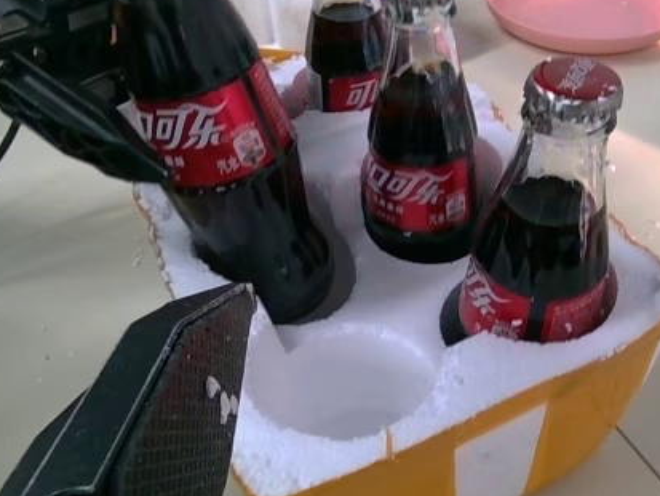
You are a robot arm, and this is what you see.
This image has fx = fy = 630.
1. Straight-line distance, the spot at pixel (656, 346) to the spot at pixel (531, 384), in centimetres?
5.9 centimetres
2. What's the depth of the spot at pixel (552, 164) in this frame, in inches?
7.5 inches
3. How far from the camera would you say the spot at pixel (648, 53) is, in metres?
0.555 metres
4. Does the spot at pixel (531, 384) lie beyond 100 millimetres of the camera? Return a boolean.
true
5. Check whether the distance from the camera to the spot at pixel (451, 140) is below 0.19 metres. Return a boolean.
false
